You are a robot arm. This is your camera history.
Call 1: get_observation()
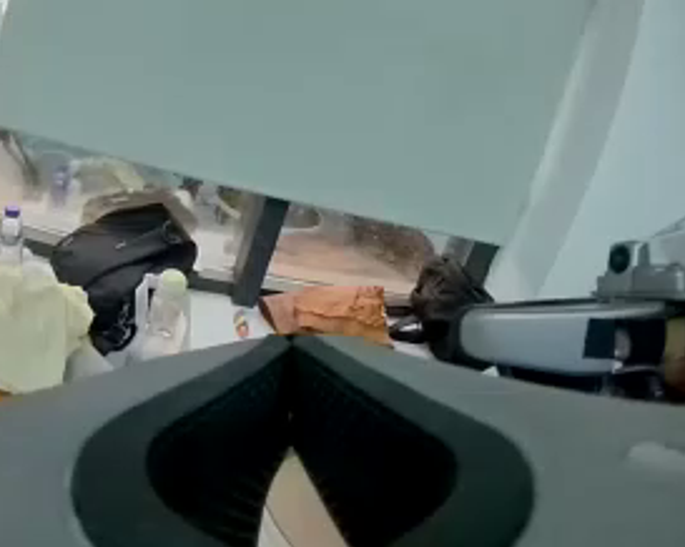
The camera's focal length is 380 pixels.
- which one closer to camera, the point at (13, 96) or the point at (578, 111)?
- The point at (13, 96)
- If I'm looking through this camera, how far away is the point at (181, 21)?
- 70.1 centimeters
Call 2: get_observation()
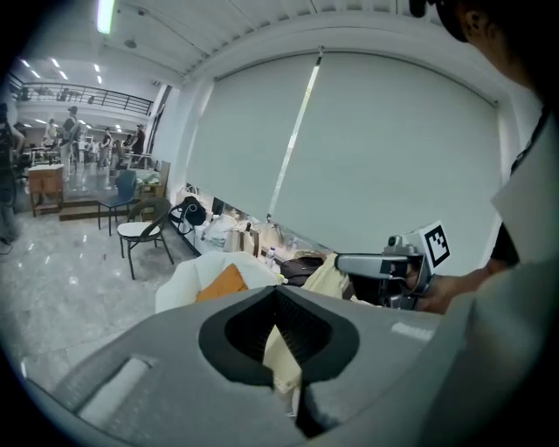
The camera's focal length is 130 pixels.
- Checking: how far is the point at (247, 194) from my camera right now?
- 122.5 centimeters
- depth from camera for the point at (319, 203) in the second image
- 91.6 centimeters
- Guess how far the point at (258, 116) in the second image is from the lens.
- 109.7 centimeters
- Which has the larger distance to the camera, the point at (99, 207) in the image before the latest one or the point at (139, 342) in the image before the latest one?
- The point at (99, 207) in the image before the latest one
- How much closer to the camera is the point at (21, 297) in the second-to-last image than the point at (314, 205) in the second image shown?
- 31.9 centimeters
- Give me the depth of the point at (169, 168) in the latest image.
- 182.6 centimeters
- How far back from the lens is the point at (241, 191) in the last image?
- 126.0 centimeters
